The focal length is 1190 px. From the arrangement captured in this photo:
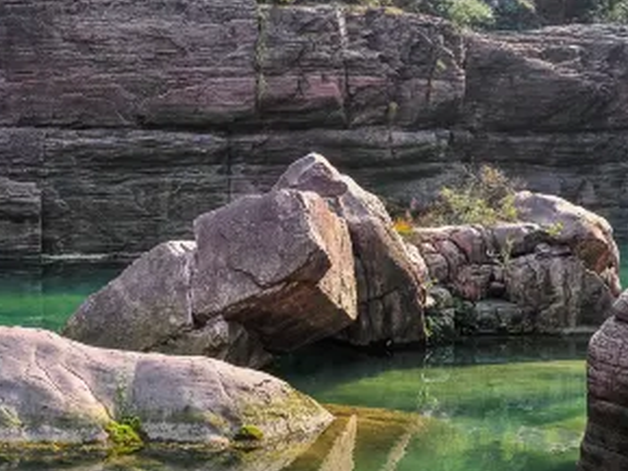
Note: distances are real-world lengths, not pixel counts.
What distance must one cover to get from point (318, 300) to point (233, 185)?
545 inches

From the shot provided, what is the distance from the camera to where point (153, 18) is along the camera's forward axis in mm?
26406

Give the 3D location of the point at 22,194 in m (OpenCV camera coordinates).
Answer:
(-6.33, -0.90, 25.44)

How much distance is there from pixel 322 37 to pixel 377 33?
57.4 inches

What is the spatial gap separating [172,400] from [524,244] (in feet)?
26.2

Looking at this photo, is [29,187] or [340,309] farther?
[29,187]

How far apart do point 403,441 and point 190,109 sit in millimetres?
16707

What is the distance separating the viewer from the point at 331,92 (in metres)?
27.0

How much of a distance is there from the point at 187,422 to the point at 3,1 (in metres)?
18.6

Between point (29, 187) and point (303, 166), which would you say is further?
point (29, 187)

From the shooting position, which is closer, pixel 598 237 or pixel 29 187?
pixel 598 237

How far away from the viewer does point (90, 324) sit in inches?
498

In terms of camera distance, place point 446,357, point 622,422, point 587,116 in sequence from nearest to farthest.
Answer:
point 622,422 → point 446,357 → point 587,116

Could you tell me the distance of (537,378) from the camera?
1401 cm

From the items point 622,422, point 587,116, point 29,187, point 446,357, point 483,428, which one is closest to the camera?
point 622,422

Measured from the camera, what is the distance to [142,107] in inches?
1036

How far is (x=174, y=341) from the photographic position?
1232 centimetres

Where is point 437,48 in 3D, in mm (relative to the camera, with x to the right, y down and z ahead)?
(2902, -4411, 28408)

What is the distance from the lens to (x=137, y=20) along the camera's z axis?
26405mm

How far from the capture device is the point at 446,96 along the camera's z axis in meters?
28.5

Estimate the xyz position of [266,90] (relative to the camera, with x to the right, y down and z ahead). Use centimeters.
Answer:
(-107, -326, 2664)

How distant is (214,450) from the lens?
9.75 metres

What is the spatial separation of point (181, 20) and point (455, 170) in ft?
25.1
